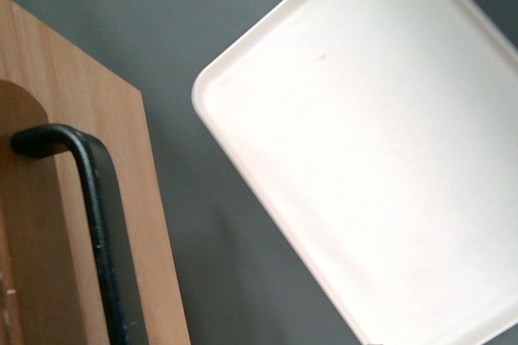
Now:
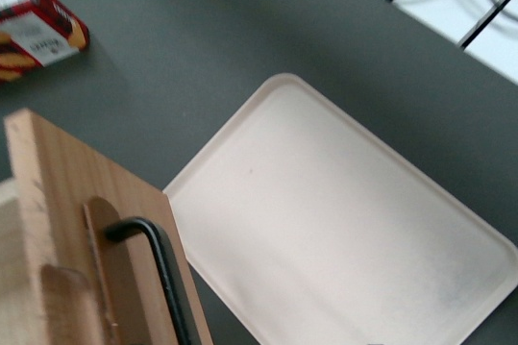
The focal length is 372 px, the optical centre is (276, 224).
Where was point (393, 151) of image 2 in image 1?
[515, 56]
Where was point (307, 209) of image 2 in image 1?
[388, 116]
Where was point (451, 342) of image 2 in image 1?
out of view
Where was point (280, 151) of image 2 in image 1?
[364, 35]
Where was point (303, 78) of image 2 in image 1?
out of view
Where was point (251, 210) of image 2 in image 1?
[316, 108]
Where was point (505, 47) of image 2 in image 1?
out of view
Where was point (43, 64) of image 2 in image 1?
out of view
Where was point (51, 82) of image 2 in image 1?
out of view
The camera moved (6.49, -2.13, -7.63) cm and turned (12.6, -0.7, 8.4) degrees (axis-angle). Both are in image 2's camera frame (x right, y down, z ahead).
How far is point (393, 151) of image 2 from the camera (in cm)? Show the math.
Same point in image 1: (515, 56)
Lens distortion: small
With the camera's turn undone = (515, 56) rotated by (-12.6, 0.7, -8.4) degrees = (483, 116)
Shift in x = 483 - 393 = 90 px
Pixels from centre = 483 - 276 = 207 px
Depth = (focal length * move right - pixels from centre * move ahead) / shift = (372 * 6.49 - 207 * (-7.63)) / 90 = (2414.28 - (-1579.41)) / 90 = 3993.69 / 90 = 44.4 cm
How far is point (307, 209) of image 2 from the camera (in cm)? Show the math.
Same point in image 1: (388, 116)
Lens distortion: small
With the camera's turn undone = (388, 116) rotated by (-12.6, 0.7, -8.4) degrees = (378, 185)
Shift in x = 378 - 307 = 71 px
Pixels from centre = 378 - 276 = 102 px
Depth = (focal length * move right - pixels from centre * move ahead) / shift = (372 * 6.49 - 102 * (-7.63)) / 71 = (2414.28 - (-778.26)) / 71 = 3192.54 / 71 = 45.0 cm
